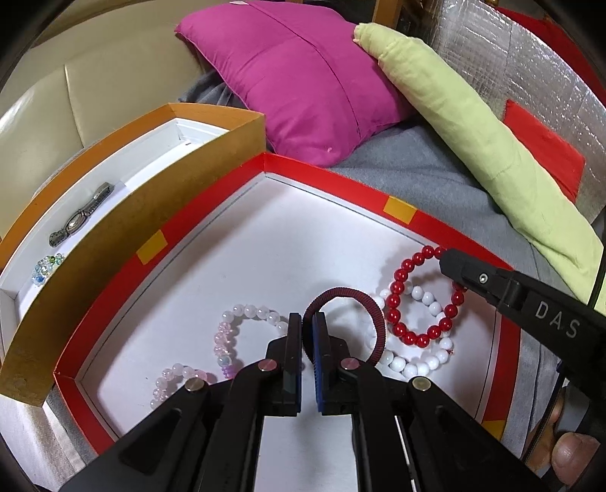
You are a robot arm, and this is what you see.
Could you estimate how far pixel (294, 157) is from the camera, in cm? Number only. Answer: 23.5
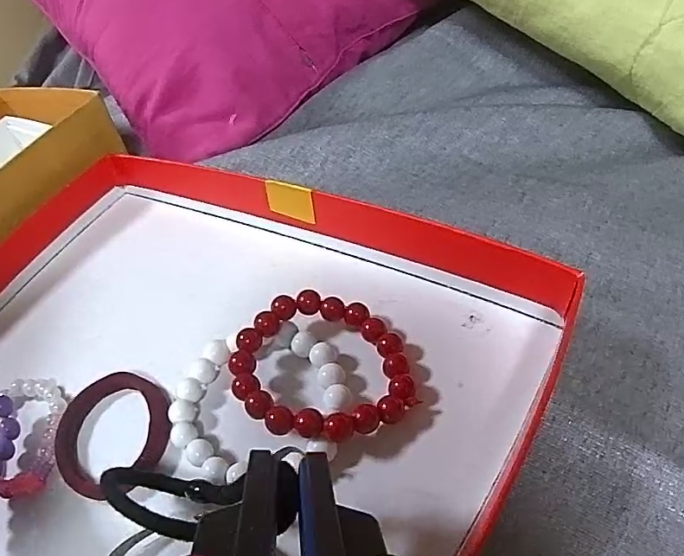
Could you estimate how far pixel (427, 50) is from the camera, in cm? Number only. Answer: 35.2
